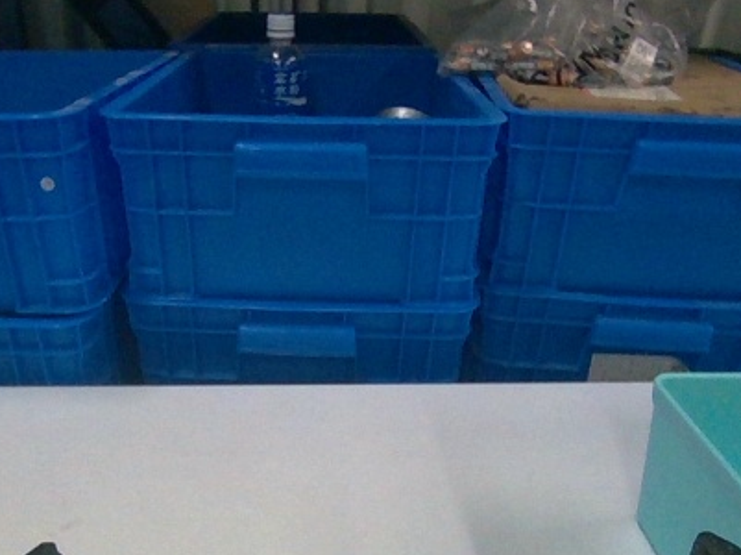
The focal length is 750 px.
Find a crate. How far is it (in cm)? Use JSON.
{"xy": [342, 204], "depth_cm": 59.5}
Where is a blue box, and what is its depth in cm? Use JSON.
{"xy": [255, 343], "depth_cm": 64.5}
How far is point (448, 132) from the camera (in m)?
0.565
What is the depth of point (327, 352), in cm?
64.6
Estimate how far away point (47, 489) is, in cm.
50.5
